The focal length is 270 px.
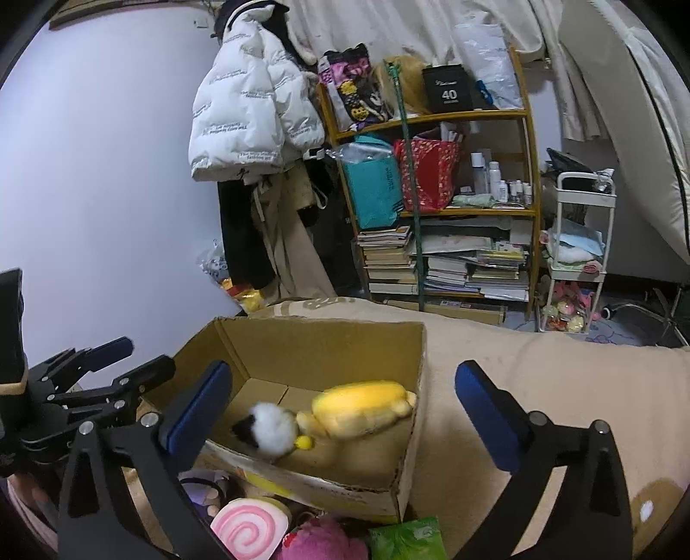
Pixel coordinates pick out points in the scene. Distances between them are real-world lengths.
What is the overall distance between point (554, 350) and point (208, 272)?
1.154 metres

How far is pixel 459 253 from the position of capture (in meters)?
0.899

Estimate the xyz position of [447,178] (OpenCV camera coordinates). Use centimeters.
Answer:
(34.2, -35.4, 78.0)

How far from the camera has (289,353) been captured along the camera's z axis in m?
0.282

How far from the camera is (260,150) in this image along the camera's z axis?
2.183ft

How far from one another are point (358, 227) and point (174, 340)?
94.6cm

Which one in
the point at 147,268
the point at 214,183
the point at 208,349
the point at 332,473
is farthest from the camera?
the point at 214,183

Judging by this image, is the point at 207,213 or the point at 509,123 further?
the point at 207,213

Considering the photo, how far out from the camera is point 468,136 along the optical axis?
34.05 inches

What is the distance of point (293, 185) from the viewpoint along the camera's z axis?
97.3 centimetres

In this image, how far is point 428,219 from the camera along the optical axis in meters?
0.910

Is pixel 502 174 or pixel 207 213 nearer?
pixel 502 174

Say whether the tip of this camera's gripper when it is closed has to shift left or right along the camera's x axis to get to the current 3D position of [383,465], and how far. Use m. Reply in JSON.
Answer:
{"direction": "right", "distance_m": 0.035}

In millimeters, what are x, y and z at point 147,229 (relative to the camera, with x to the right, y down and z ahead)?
(-814, -233, 863)

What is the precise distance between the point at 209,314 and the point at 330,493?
1209 millimetres

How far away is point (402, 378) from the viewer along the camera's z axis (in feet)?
0.796

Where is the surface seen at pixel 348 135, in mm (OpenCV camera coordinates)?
(14, -530, 828)

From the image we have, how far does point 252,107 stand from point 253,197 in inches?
14.40

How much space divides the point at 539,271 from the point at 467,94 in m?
0.702

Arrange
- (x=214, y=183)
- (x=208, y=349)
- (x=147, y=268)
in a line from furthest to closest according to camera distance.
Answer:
(x=214, y=183) → (x=147, y=268) → (x=208, y=349)

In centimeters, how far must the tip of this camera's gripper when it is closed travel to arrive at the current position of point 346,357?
12.9

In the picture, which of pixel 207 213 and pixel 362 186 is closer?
pixel 362 186

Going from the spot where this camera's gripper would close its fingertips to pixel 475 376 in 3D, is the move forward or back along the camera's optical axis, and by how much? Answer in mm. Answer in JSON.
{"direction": "back", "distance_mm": 42}

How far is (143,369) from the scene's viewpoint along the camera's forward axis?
135 mm

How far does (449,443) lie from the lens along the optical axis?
0.684 feet

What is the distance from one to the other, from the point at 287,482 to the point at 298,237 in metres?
0.962

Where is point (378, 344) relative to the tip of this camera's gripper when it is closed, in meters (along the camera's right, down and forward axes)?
(0.029, 0.016, 0.103)
